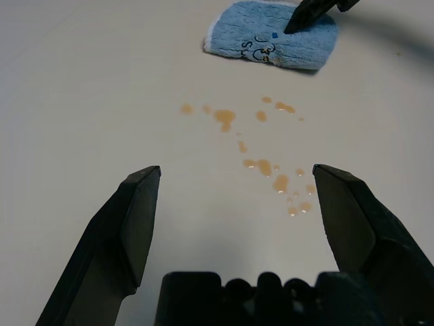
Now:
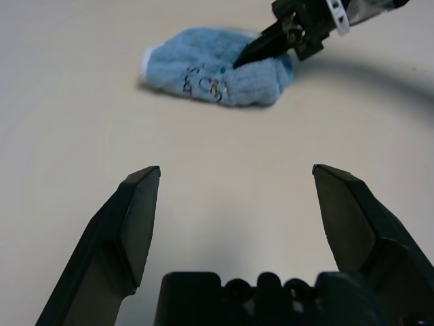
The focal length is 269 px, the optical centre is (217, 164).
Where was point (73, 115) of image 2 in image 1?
[51, 133]
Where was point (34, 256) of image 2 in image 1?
[22, 291]
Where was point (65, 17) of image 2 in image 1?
[33, 26]
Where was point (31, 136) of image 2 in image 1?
[8, 162]
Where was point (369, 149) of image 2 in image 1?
[359, 140]
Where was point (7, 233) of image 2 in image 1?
out of view
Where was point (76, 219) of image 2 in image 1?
[63, 246]
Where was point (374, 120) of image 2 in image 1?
[363, 108]
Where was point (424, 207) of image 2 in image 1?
[418, 197]
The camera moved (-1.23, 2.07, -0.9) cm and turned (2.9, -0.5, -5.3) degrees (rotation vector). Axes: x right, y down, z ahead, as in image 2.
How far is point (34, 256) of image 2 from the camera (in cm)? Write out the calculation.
Match in image 1: (22, 291)
Lens distortion: small
With the camera's turn undone = (22, 291) rotated by (-2.9, 0.5, 5.3) degrees = (9, 288)
Parallax in y = 288 - 256 = 32 px
Pixels from centre = 288 - 164 = 124 px
Depth = (focal length · move down - pixels from centre · move ahead) / parallax = (269 · 2.07 - 124 · (-0.9)) / 32 = (556.83 - (-111.6)) / 32 = 668.43 / 32 = 20.9 cm
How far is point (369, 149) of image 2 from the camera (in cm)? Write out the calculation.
Match in image 1: (359, 140)
Lens distortion: small
With the camera's turn undone = (359, 140) rotated by (-2.9, 0.5, 5.3) degrees = (363, 167)
Parallax in y = 167 - 149 = 18 px
Pixels from centre = 167 - 164 = 3 px
Depth = (focal length · move down - pixels from centre · move ahead) / parallax = (269 · 2.07 - 3 · (-0.9)) / 18 = (556.83 - (-2.7)) / 18 = 559.53 / 18 = 31.1 cm
